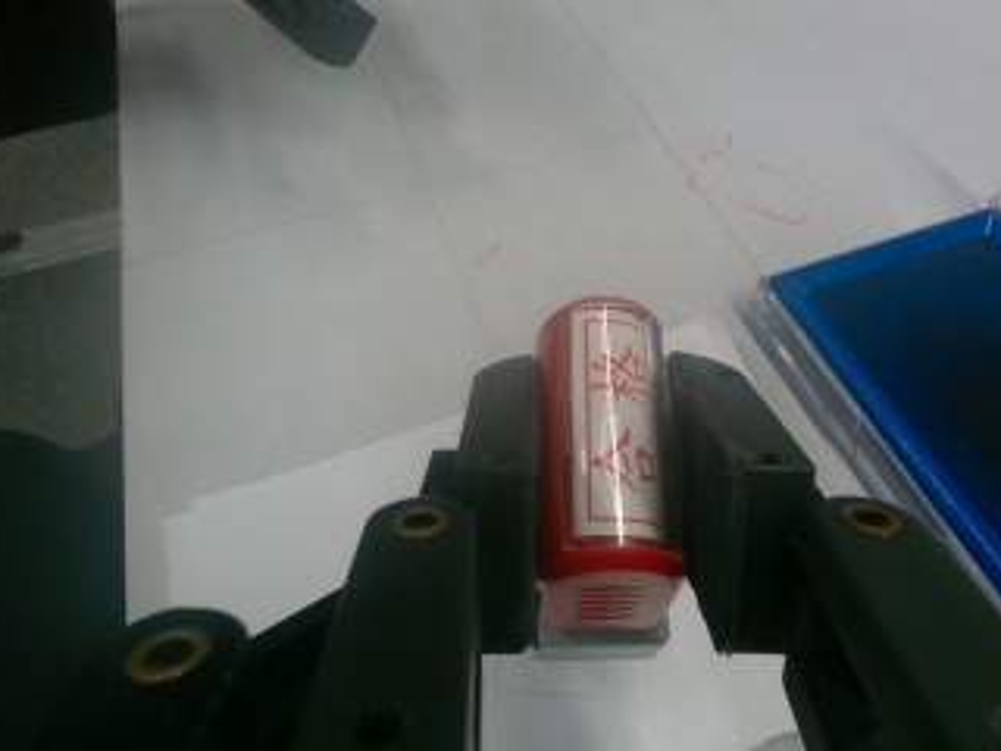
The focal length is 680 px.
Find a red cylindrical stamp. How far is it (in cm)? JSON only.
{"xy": [611, 555], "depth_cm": 8.1}
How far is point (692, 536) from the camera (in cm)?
8.6
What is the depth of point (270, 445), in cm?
19.2
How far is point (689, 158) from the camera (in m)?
0.256
